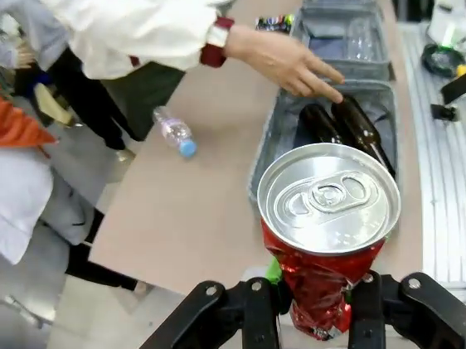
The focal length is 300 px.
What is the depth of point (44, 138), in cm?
75.7
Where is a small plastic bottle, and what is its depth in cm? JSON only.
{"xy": [176, 132], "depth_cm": 60.4}
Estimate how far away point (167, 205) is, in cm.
55.2
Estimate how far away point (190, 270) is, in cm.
46.6
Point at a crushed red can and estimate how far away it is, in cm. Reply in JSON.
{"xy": [328, 200], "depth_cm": 10.4}
